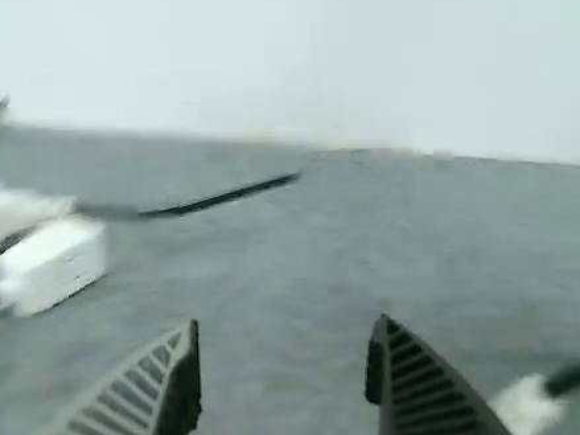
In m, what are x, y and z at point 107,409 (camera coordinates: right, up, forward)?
(-0.030, -0.032, 0.096)

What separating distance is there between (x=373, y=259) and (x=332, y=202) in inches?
2.61

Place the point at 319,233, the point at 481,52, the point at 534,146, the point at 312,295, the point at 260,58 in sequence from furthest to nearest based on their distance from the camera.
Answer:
the point at 534,146
the point at 481,52
the point at 260,58
the point at 319,233
the point at 312,295

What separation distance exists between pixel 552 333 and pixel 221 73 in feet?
0.94

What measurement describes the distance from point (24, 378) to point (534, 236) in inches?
14.90

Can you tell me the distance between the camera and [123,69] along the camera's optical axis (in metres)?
0.42

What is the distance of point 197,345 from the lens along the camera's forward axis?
12.2cm

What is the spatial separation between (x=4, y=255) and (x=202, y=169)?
0.19 metres

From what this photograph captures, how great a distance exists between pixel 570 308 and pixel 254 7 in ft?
0.96

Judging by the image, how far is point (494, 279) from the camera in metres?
0.40

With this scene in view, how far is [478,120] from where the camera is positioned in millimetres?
536

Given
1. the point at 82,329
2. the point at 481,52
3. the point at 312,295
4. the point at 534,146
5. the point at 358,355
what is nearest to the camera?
the point at 82,329

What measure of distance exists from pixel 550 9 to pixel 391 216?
0.679ft

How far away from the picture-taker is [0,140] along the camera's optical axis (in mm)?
397

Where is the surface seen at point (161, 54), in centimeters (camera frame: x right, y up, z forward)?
(-9.2, 11.6, 42.7)

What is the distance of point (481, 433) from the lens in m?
0.09

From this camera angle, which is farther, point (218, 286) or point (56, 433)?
point (218, 286)

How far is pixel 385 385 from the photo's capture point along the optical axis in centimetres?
10.7

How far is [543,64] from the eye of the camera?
20.31 inches

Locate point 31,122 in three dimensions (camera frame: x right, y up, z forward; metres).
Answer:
(-0.187, 0.069, 0.426)

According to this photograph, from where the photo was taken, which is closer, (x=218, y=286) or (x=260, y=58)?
(x=218, y=286)

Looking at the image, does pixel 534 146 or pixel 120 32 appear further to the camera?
pixel 534 146

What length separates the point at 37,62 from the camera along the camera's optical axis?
1.332 feet
